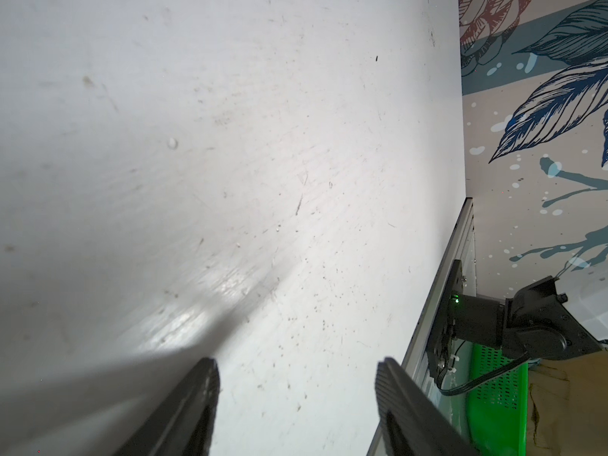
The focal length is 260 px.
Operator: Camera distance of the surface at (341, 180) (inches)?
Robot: 6.4 inches, roughly.
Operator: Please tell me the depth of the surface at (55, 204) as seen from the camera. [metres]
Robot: Looks like 0.061 metres.
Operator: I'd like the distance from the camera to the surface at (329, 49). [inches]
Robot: That's 5.8 inches.
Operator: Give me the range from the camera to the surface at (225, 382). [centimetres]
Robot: Somewhere near 10.2 centimetres.
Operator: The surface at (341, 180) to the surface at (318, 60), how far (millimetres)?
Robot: It comes to 64 millimetres.
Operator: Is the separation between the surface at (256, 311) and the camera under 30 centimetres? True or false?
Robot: True
